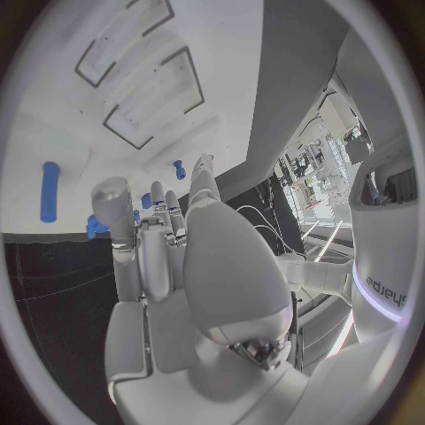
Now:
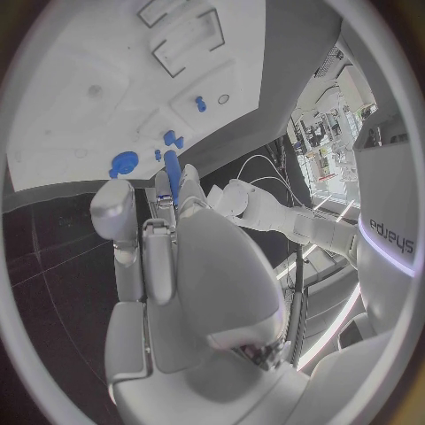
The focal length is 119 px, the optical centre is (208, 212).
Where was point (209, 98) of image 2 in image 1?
[190, 160]
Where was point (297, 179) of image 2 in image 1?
[285, 217]
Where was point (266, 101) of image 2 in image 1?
[254, 152]
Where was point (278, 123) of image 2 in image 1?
[266, 168]
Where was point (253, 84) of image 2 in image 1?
[241, 139]
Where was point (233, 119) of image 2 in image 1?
[218, 173]
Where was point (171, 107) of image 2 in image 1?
[146, 172]
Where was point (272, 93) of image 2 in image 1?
[261, 144]
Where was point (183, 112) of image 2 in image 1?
[161, 175]
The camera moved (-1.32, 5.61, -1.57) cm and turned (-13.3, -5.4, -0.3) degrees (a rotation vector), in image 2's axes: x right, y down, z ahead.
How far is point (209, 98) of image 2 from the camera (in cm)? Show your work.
Match in image 1: (190, 160)
Lens distortion: too large to triangulate
Depth ≈ 17.2 cm
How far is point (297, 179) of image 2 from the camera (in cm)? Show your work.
Match in image 1: (285, 217)
Lens distortion: too large to triangulate
Depth ≈ 107.7 cm
